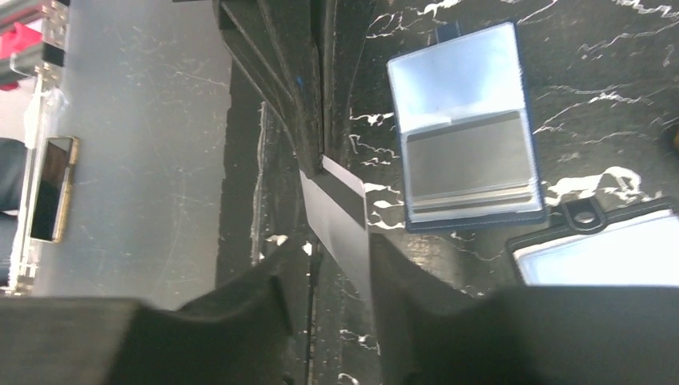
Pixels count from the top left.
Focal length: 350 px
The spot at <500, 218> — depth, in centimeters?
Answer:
25.7
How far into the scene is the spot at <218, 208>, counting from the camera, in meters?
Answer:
0.390
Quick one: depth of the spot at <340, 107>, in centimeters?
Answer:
13.8
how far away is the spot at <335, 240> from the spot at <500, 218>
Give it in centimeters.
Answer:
15.9
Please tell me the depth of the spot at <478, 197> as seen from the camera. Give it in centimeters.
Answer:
25.6
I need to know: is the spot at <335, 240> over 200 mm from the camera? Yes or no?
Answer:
no
